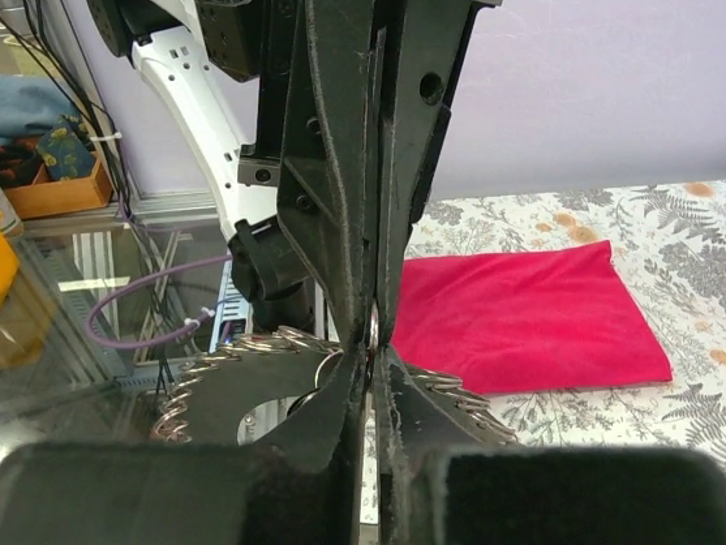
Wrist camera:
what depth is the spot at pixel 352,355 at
5.3 inches

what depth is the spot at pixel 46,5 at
24.2 inches

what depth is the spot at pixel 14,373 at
21.9 inches

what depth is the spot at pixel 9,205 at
28.4 inches

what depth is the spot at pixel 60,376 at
21.7 inches

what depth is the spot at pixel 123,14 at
17.8 inches

